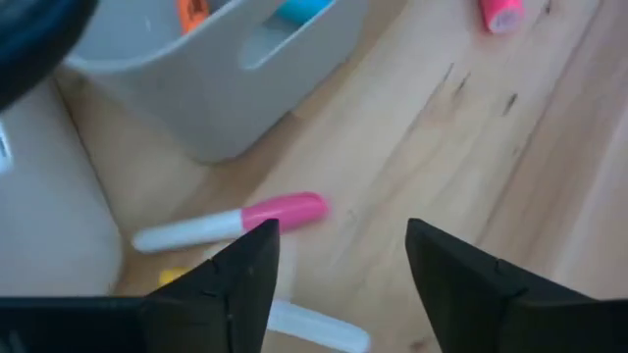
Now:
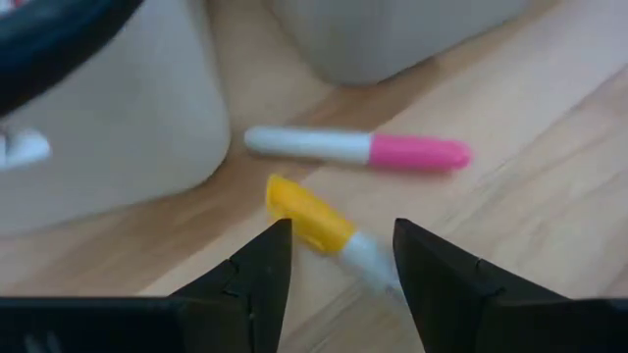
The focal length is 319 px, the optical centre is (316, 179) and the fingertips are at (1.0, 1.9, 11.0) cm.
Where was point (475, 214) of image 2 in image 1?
[348, 247]
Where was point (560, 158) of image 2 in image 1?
[405, 177]
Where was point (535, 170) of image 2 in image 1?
[387, 194]
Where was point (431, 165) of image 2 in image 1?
[299, 219]
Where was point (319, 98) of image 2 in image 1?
[197, 182]
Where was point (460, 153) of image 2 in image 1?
[320, 202]
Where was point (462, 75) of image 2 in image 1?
[317, 122]
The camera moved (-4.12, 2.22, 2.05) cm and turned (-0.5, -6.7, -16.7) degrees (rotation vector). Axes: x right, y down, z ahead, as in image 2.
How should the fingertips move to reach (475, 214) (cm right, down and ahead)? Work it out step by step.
Same point in image 1: (348, 247)
Lens distortion: small
With the camera's turn undone = (348, 247) rotated by (0.5, 6.7, 16.7) degrees = (365, 257)
Parallax in x = 365 - 475 = -110 px
Pixels from centre = 365 - 316 = 49 px
Depth = (focal length * move right - pixels from centre * move ahead) / parallax = (319 * (-4.12) - 49 * 2.05) / (-110) = (-1314.28 - 100.45) / (-110) = -1414.73 / (-110) = 12.9 cm
Right of the camera = (x - centre x) * depth / focal length = (475 - 316) * 12.9 / 319 = 6.4 cm
Down from the camera = (y - centre y) * depth / focal length = (214 - 179) * 12.9 / 319 = 1.4 cm
Offset = (right, down, depth) - fingertips = (6.4, 1.4, 12.9) - (1.0, 1.9, 11.0) = (5.4, -0.5, 1.9) cm
Would the fingertips close on that exact spot? no
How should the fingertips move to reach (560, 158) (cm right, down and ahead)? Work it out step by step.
Same point in image 1: (405, 177)
Lens distortion: small
With the camera's turn undone = (405, 177) rotated by (0.5, 6.7, 16.7) degrees = (443, 206)
Parallax in x = 443 - 560 = -117 px
Pixels from centre = 443 - 316 = 127 px
Depth = (focal length * move right - pixels from centre * move ahead) / parallax = (319 * (-4.12) - 127 * 2.05) / (-117) = (-1314.28 - 260.35) / (-117) = -1574.63 / (-117) = 13.5 cm
Right of the camera ≈ 10.5 cm
Down from the camera ≈ -0.9 cm
Offset = (right, down, depth) - fingertips = (10.5, -0.9, 13.5) - (1.0, 1.9, 11.0) = (9.5, -2.8, 2.5) cm
Would the fingertips close on that exact spot? no
